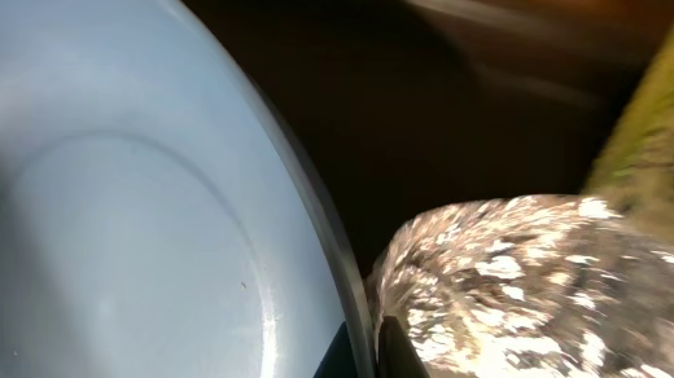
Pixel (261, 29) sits 13.7 cm from the camera.
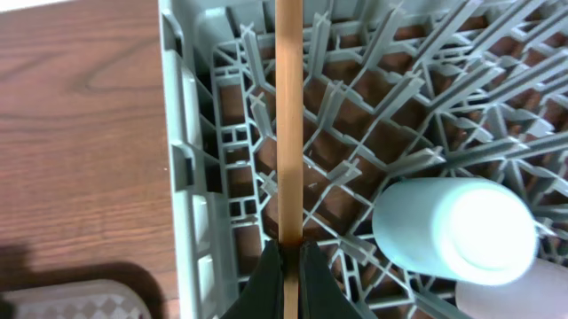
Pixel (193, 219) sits 17.5 cm from the camera.
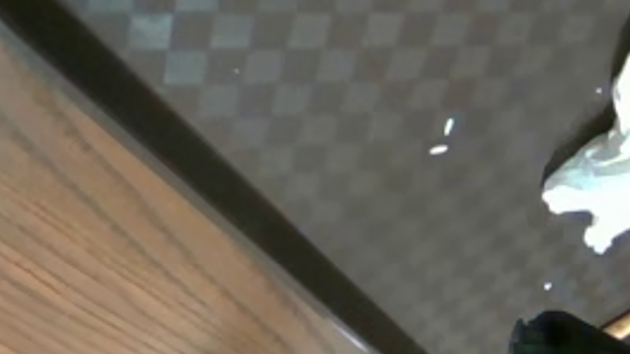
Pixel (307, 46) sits 24.0 cm from the camera.
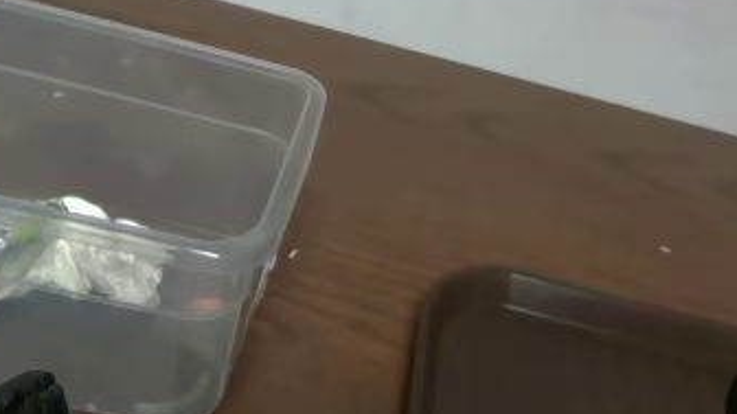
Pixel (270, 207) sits 23.5 cm from the camera.
